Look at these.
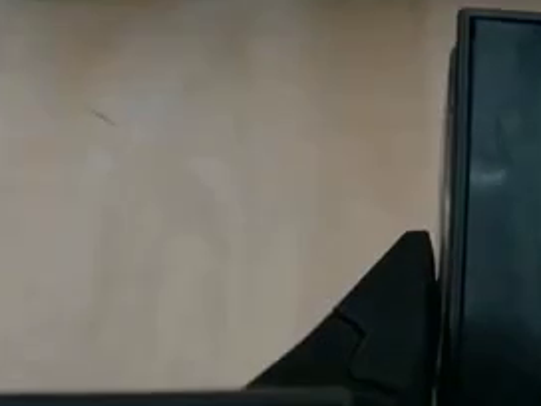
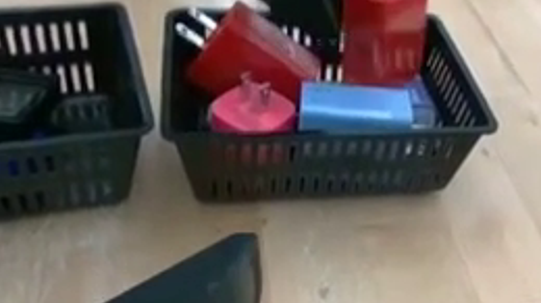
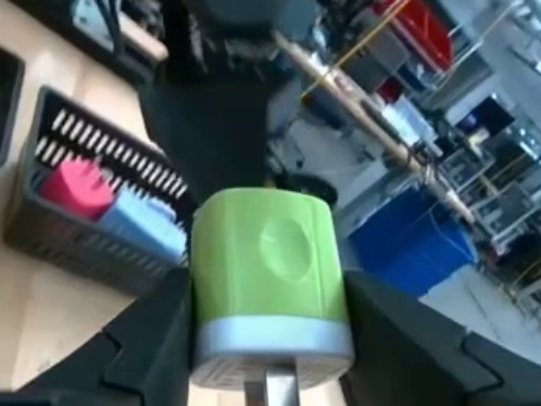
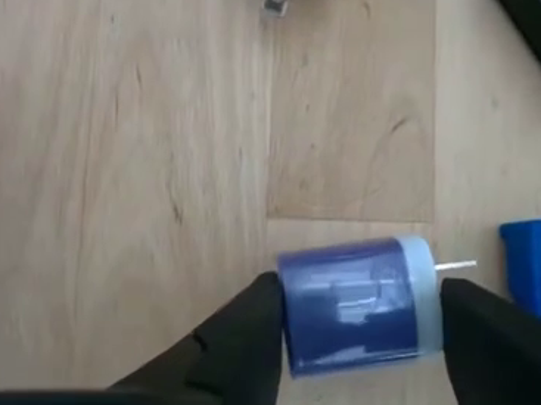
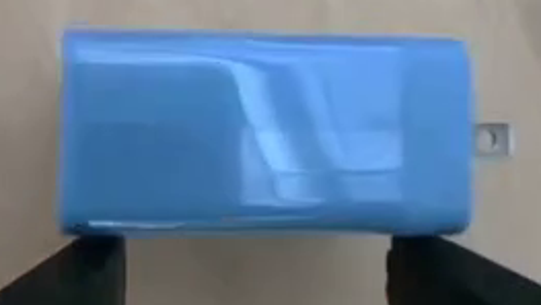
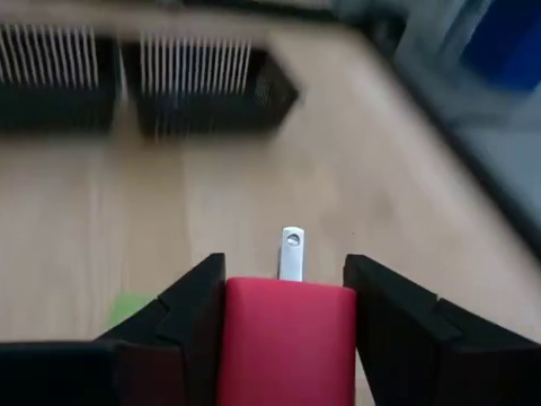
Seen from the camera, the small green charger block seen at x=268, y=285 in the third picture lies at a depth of eighty-eight millimetres.
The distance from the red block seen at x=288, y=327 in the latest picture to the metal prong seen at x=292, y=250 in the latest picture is twenty-five millimetres.
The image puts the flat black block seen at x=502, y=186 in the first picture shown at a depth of seventy-four millimetres.
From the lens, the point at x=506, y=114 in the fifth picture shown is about one hundred forty-four millimetres away.
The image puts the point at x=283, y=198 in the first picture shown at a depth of two hundred twenty-nine millimetres.
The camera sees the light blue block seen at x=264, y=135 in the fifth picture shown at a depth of eighty-two millimetres.
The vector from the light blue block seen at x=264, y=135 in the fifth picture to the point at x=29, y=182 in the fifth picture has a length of sixty millimetres.
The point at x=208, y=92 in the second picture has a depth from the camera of three hundred fifty millimetres.
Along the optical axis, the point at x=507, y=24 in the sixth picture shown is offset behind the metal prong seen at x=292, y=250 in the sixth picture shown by two thousand four hundred fifty millimetres.
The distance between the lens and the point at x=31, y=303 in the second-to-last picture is seventy-two millimetres.
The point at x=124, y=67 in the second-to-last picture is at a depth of seventy-nine millimetres.
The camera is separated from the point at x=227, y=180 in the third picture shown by one hundred forty-two millimetres.
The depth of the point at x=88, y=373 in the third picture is sixty millimetres.
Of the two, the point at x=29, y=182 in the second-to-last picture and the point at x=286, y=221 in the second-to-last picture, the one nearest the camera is the point at x=286, y=221 in the second-to-last picture.
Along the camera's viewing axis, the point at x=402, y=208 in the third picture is three thousand two hundred seven millimetres out.
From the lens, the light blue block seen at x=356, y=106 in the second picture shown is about three hundred twenty-one millimetres away.
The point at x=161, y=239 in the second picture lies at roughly three hundred fourteen millimetres from the camera.
